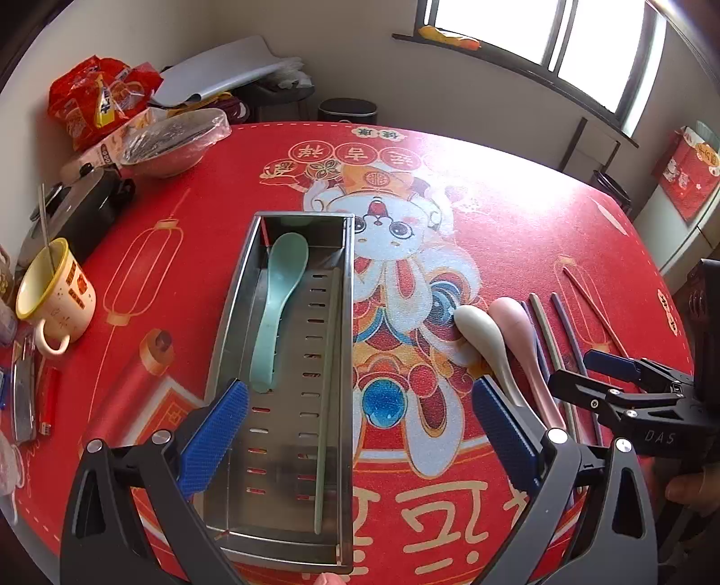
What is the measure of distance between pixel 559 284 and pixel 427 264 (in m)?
0.187

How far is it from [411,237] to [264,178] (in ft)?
0.721

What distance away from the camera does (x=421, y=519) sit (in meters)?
0.151

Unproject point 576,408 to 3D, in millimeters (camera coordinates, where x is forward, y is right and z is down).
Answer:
(200, 222, 111)

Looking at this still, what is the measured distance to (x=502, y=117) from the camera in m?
0.961

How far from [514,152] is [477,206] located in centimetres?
116.6

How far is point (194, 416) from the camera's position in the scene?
0.080 m

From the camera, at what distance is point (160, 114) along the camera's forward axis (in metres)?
0.450

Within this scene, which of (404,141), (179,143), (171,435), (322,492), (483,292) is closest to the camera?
(171,435)

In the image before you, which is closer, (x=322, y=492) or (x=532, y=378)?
(x=322, y=492)

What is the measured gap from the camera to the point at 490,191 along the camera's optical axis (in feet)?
1.252

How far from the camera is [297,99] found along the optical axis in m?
0.778

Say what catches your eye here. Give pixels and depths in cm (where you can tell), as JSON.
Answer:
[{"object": "yellow-rimmed mug", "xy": [56, 297]}, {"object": "black pot", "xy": [77, 212]}, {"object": "covered bowl", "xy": [173, 144], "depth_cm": 28.9}, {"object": "mint green spoon", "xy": [279, 297], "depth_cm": 22.6}, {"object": "steel utensil tray", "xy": [232, 315], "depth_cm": 18.8}, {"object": "green chopstick", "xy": [326, 396], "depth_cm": 19.9}]

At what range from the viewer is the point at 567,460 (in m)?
0.052

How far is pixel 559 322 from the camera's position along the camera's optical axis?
25.5cm

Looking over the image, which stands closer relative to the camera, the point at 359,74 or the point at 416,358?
the point at 416,358

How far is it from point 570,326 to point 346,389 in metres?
0.262

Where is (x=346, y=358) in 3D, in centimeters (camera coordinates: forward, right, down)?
(17.7, -0.7, 3.8)
